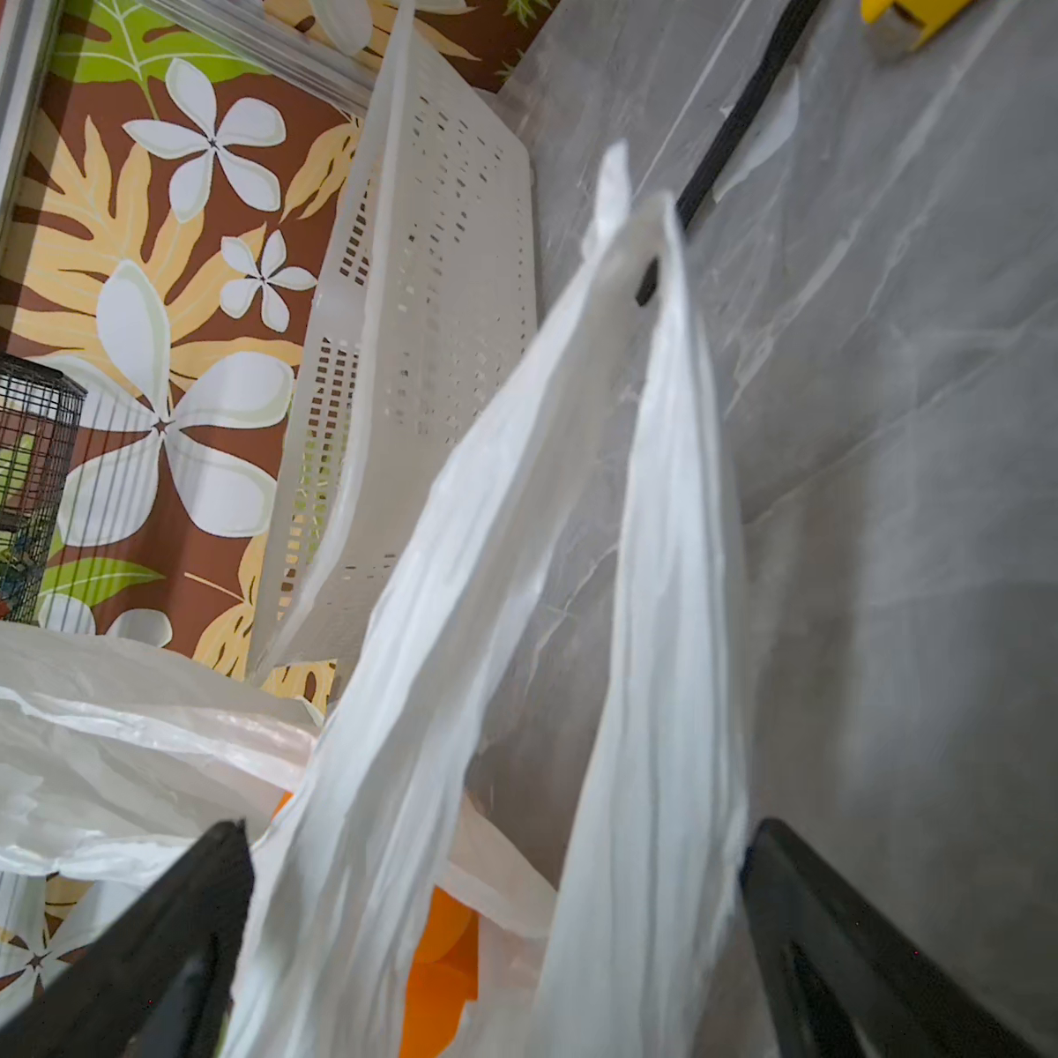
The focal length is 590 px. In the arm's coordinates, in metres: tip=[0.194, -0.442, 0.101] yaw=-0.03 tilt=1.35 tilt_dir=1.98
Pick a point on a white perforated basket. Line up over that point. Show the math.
White perforated basket: pixel (422, 321)
Spot straight below the gripper: (848, 884)
Offset right in the picture: about -0.055 m
Offset up in the picture: about 0.192 m
Picture right, in the arm's axes = (cos(yaw), sin(yaw)) = (cos(-0.03), sin(-0.03)) = (1.000, -0.030)
Picture up, in the arm's axes = (-sin(yaw), cos(yaw)) = (0.030, 1.000)
Move = offset right * picture right + offset up * picture up = -0.055 * (1.000, -0.030) + 0.192 * (0.030, 1.000) = (-0.049, 0.194) m
Goal = tip + move = (0.194, -0.442) + (-0.049, 0.194) = (0.145, -0.248) m
Length of the move = sqrt((-0.049)^2 + 0.194^2) = 0.200 m
Lined up before the move (within 0.02 m)? 0.200 >= 0.02, so no
